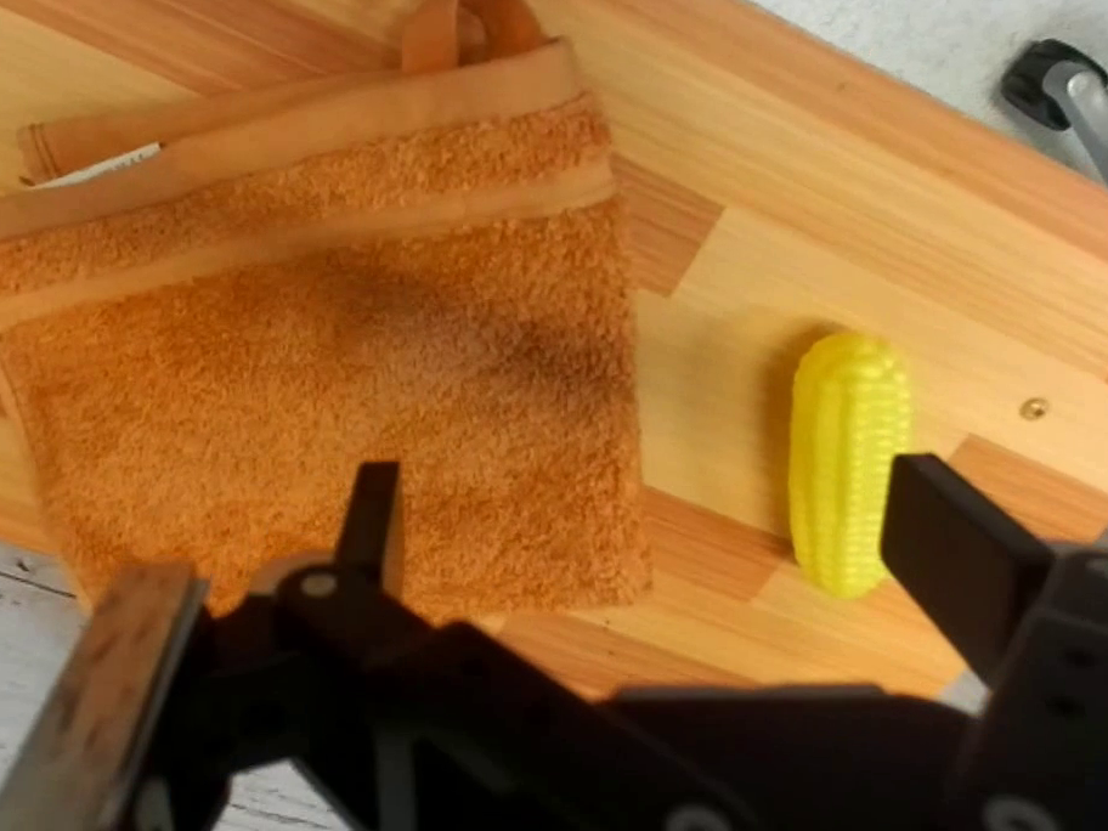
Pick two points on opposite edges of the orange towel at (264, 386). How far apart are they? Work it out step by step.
Physical size ≈ 18.0 cm
Opposite edges: (32, 467), (625, 262)
Size in the image = √((625 - 32)² + (467 - 262)²) = 627 px
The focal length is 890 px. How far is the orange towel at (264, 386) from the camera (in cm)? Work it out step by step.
Distance from the camera = focal length · physical size / size in the image = 890 · 18.0 / 627 = 25.6 cm
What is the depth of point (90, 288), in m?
0.239
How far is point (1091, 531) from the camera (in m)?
0.312
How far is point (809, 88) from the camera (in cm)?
23.4
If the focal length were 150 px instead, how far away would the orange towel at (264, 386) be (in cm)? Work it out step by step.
Distance from the camera = focal length · physical size / size in the image = 150 · 18.0 / 627 = 4.3 cm
